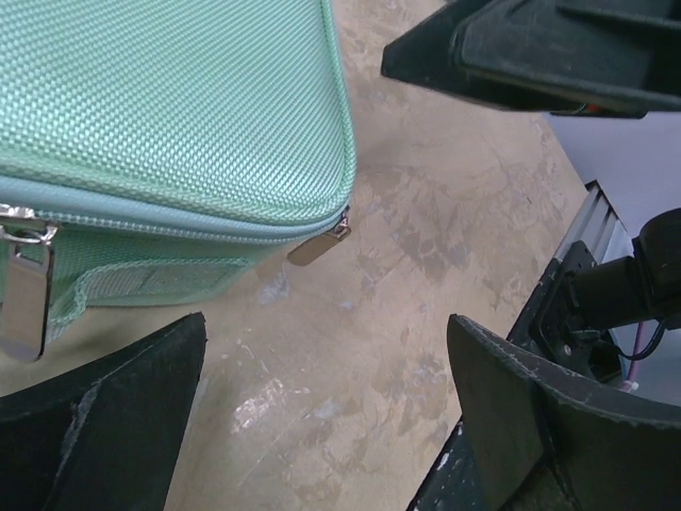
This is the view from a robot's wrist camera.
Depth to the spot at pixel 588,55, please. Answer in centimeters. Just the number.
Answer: 13.5
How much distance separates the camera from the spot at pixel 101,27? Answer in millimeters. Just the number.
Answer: 102
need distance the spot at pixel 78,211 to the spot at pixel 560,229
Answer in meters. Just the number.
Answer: 0.510
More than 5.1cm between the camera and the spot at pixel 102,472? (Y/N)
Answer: Y
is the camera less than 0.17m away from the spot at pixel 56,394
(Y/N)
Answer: Y
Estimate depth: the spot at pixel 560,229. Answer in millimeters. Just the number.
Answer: 492
